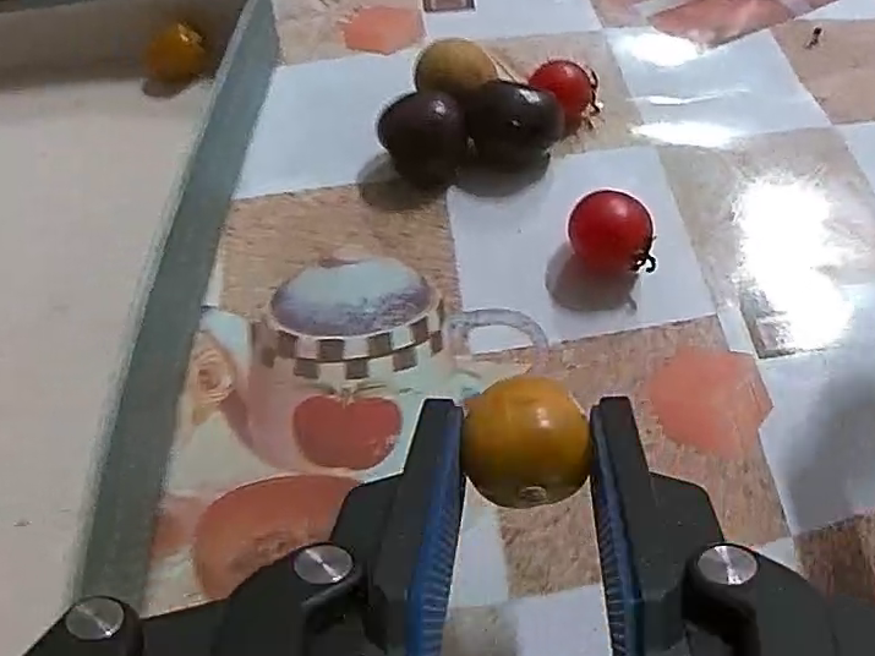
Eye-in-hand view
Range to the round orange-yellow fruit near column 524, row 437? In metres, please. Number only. 0.112
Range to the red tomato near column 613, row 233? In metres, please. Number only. 0.193
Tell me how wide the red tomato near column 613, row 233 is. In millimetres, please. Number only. 22
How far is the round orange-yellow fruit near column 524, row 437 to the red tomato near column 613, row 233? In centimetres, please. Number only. 8.9
